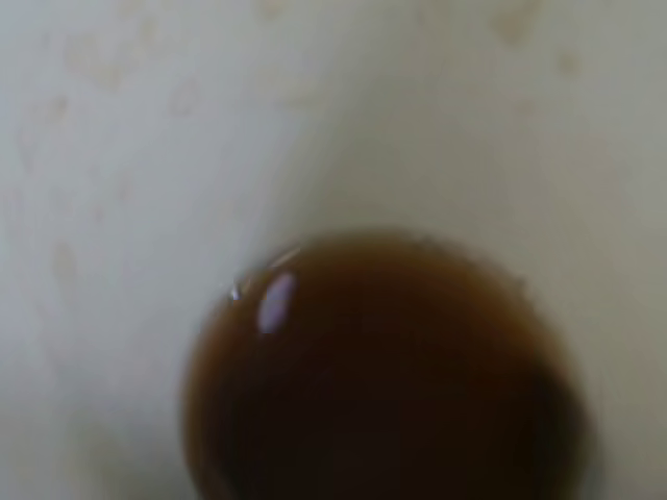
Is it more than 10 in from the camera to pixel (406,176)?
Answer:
no
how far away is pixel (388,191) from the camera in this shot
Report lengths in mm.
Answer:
Close to 165 mm.
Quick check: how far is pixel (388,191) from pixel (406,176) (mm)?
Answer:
I'd say 6 mm.
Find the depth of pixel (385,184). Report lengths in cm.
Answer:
I'd say 16.5 cm.
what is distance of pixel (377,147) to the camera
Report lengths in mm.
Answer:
Depth: 164 mm.
